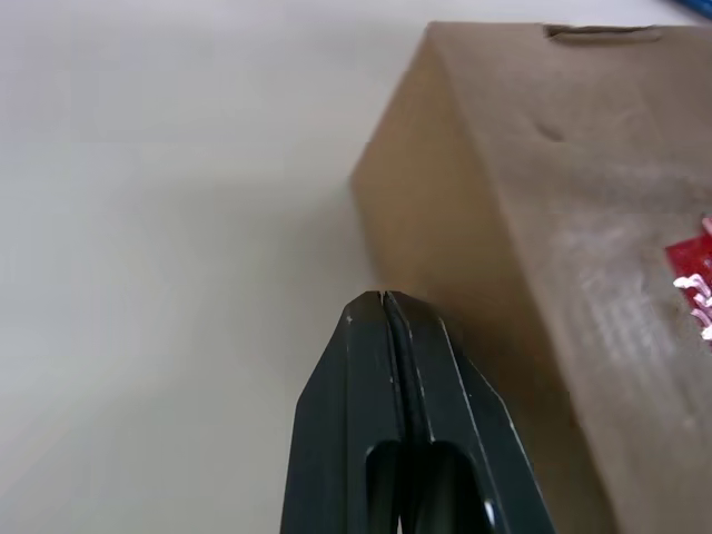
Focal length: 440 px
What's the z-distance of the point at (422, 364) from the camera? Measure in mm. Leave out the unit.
66
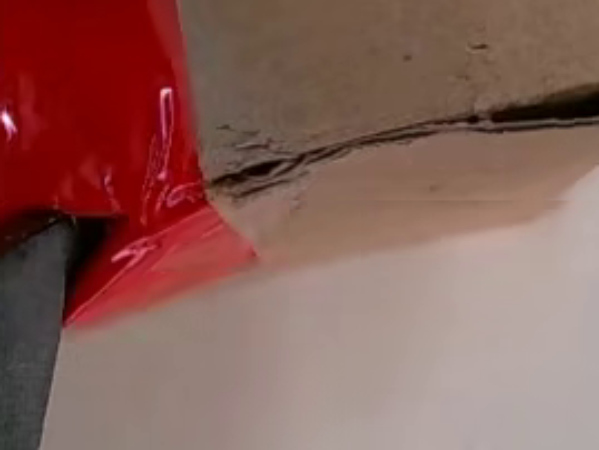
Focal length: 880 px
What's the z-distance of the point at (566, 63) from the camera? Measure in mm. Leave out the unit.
91
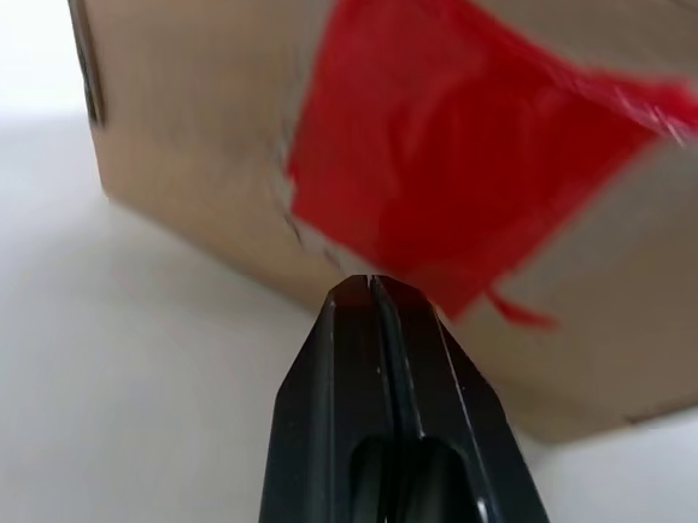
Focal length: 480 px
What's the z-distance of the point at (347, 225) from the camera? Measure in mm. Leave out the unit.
93
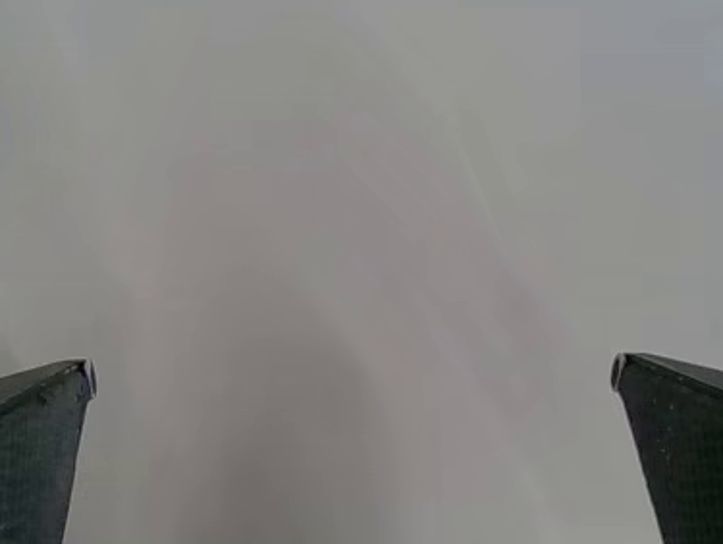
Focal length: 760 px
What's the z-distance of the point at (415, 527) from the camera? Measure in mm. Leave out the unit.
126
